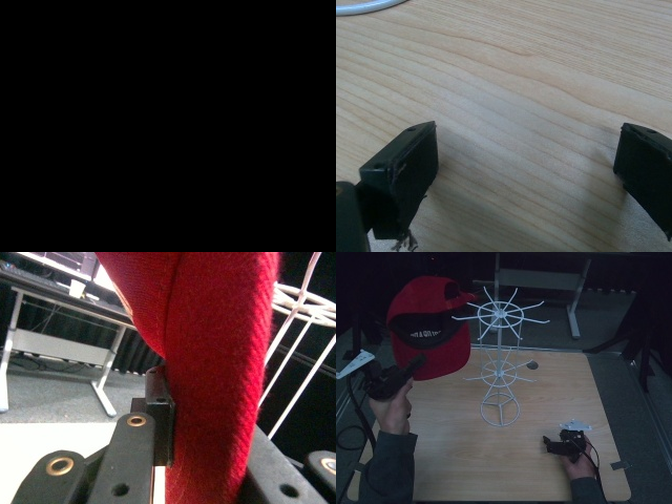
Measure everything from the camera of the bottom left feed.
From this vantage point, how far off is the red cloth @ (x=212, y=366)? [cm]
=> 6.2 cm
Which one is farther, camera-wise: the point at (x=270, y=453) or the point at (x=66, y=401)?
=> The point at (x=66, y=401)
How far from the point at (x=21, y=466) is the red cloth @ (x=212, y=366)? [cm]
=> 43.3 cm
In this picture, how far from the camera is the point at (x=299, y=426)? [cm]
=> 120.6 cm
